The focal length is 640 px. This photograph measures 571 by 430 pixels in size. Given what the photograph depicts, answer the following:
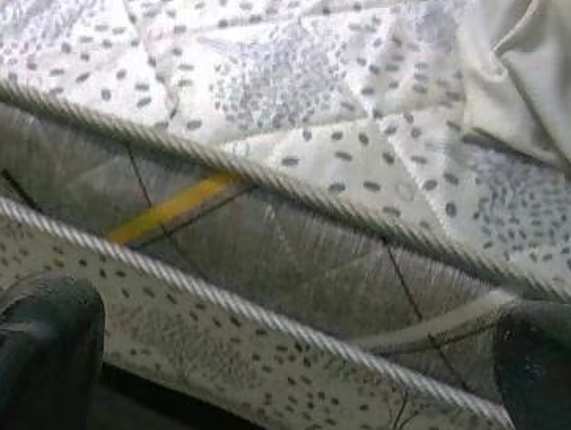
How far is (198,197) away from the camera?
1.065 feet

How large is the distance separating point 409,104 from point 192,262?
0.146 m

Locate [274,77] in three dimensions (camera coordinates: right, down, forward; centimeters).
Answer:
(-0.6, -7.5, 36.5)

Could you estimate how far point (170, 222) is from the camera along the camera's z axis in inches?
13.06

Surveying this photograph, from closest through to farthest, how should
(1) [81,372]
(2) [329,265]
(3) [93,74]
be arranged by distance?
(1) [81,372], (2) [329,265], (3) [93,74]

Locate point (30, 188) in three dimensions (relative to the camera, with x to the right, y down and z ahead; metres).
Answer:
(-0.142, -0.015, 0.355)

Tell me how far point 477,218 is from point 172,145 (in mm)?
152

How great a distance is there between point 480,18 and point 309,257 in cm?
16.1

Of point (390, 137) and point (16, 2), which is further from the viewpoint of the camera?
point (16, 2)

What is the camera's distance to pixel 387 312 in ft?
0.999

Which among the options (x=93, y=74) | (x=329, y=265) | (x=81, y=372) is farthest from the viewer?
(x=93, y=74)

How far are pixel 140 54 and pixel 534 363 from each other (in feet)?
1.069

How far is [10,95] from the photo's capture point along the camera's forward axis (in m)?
0.341

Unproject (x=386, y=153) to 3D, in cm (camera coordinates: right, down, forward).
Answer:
(5.1, -3.0, 33.2)

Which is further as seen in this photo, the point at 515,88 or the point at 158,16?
the point at 158,16

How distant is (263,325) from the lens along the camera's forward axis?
33.6cm

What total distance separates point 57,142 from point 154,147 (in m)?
0.056

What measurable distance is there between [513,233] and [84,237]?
0.740 feet

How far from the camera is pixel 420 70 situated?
38.3cm

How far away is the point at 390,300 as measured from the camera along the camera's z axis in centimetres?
30.2

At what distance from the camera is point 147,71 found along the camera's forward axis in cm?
36.2

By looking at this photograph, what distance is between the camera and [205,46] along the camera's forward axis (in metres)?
0.382

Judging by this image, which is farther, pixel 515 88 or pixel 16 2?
pixel 16 2
